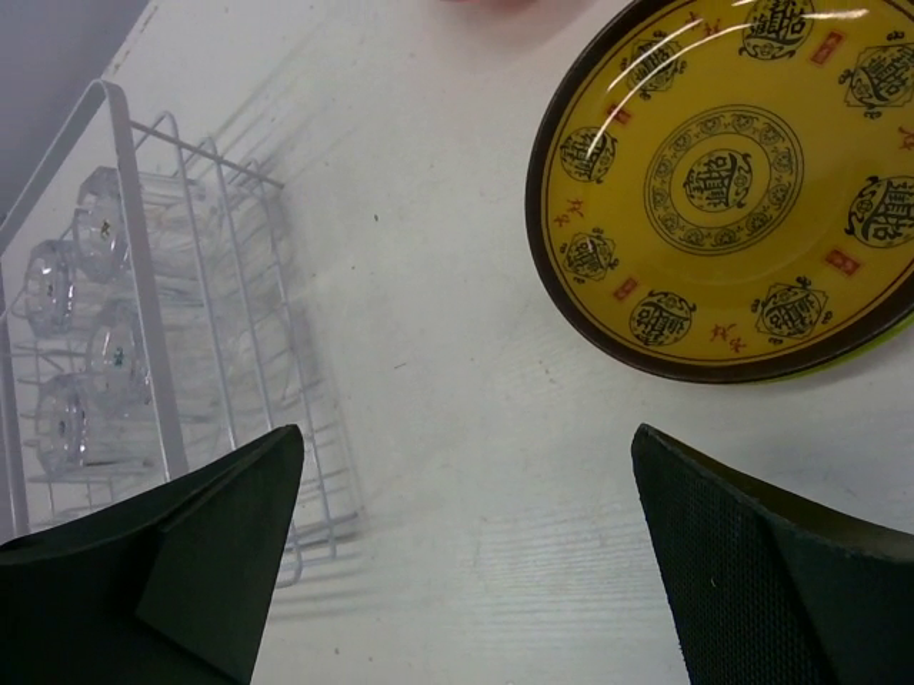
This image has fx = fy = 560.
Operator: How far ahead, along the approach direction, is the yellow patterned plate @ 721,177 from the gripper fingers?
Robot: 9.5 cm
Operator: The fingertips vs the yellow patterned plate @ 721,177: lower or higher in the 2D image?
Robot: lower
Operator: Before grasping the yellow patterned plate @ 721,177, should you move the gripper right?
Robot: yes
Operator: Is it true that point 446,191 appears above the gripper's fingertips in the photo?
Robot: yes
